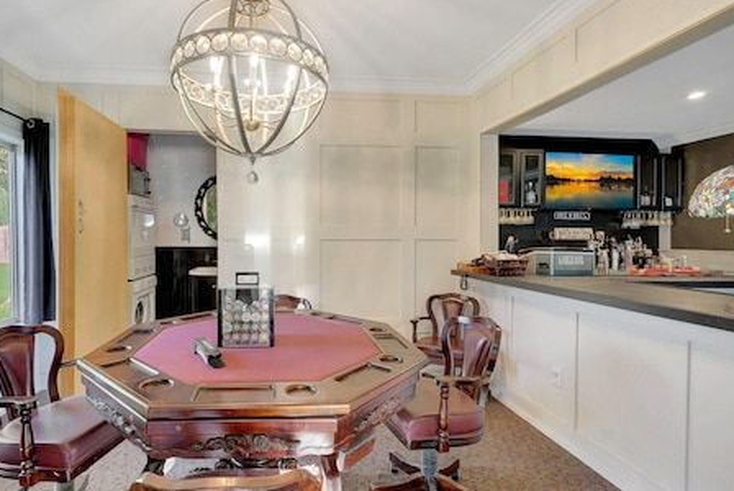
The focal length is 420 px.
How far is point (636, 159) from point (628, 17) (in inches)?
147

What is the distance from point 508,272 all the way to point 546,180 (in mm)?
2209

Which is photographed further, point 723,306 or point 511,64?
point 511,64

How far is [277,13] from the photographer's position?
2.70 metres

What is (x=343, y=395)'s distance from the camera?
137cm

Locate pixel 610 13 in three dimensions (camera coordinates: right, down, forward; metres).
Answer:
(1.30, -1.27, 2.53)

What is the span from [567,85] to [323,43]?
1.63 meters

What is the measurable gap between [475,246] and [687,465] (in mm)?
2210

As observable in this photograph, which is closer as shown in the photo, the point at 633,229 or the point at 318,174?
the point at 318,174

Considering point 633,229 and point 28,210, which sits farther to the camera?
point 633,229

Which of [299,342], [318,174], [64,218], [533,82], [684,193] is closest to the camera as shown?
[299,342]

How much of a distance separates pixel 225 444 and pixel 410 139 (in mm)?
3222

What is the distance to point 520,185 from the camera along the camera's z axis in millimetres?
5142

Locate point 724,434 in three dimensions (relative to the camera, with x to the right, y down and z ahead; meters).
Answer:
(1.46, 0.79, 2.02)

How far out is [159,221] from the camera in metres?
4.56

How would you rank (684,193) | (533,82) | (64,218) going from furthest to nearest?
(684,193)
(533,82)
(64,218)

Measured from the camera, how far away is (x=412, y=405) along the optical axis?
6.80 feet

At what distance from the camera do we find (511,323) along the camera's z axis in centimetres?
349

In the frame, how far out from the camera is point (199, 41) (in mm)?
1623

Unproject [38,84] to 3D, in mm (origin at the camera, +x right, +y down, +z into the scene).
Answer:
(-2717, -1335, 3138)

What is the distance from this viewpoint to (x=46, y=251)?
3028 millimetres

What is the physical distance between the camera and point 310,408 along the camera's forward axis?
1.27 metres

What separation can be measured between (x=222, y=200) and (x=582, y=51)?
2.80 metres
